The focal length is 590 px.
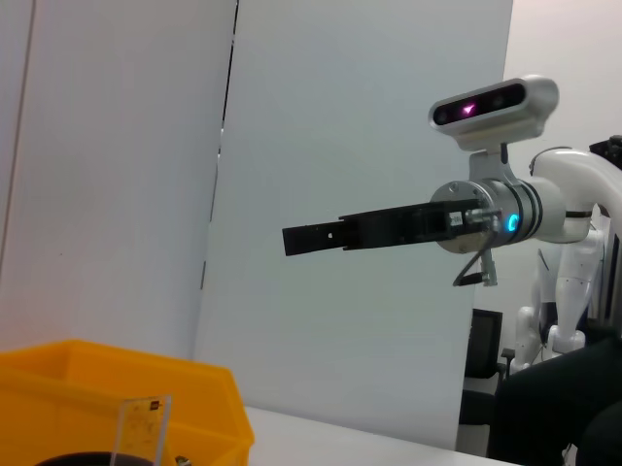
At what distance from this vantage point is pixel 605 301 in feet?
6.170

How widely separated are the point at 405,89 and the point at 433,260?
24.7 cm

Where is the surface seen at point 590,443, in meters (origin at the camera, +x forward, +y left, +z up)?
(0.968, -0.463, -0.337)

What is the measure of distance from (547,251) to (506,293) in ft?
2.448

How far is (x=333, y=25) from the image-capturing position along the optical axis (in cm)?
87.7

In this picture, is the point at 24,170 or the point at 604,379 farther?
the point at 604,379

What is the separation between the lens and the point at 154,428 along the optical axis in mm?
321

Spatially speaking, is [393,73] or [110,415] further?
[393,73]

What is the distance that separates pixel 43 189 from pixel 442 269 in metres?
0.517

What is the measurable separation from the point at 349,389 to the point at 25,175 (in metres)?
0.519

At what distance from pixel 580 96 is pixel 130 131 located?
255.7 centimetres

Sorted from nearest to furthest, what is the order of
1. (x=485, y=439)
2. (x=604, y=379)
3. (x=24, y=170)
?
(x=24, y=170)
(x=604, y=379)
(x=485, y=439)

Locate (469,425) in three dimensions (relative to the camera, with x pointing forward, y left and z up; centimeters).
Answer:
(231.9, -64.2, -74.0)

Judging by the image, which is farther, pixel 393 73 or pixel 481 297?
pixel 481 297

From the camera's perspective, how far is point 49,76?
0.552m

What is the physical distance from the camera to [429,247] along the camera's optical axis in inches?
32.60

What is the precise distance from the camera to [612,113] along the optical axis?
8.814ft

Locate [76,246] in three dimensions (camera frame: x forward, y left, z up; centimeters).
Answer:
(62.0, 23.7, -1.1)

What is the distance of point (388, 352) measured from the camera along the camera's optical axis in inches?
32.90

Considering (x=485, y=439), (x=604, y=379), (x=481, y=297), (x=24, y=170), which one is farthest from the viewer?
(x=481, y=297)

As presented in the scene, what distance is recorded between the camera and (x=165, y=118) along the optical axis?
759mm

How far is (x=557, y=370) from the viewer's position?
1.234 meters

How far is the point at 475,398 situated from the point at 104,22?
2264 millimetres
